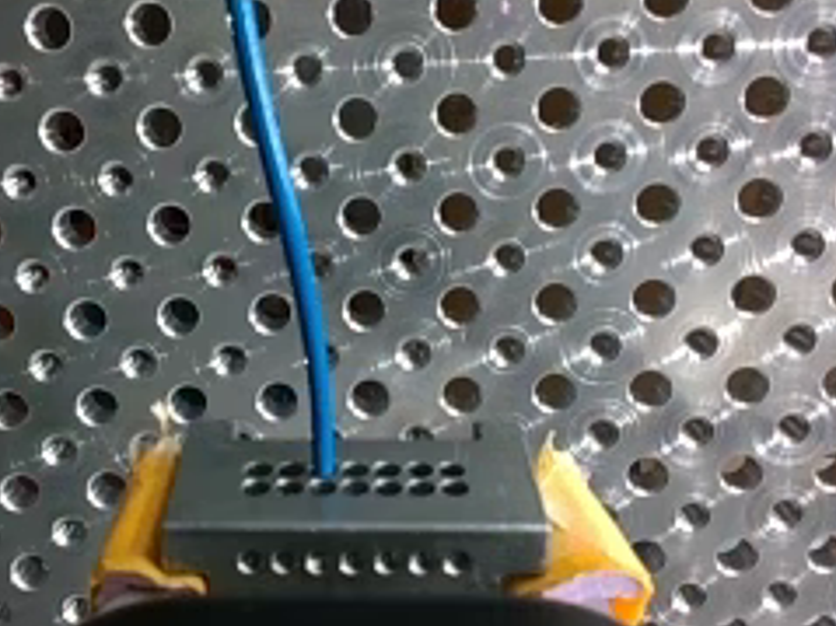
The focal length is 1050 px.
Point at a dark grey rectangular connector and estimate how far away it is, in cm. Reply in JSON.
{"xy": [424, 522], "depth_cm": 11.1}
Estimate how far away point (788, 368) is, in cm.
22.4
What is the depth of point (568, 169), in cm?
21.4
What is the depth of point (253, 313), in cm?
22.5
